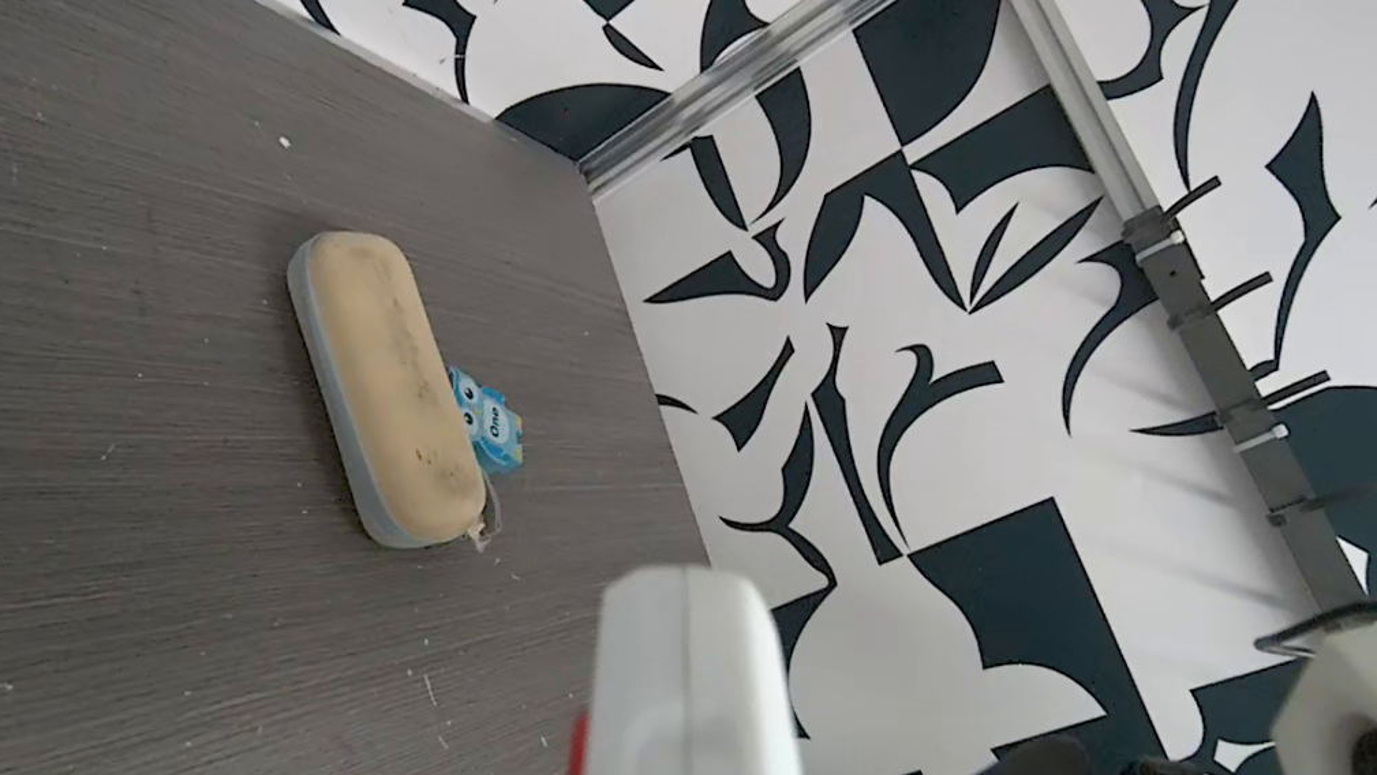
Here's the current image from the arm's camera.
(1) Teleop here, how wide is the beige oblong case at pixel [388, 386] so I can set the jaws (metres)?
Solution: Just about 0.070 m.
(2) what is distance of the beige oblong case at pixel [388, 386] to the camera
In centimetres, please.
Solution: Roughly 50.7 cm.
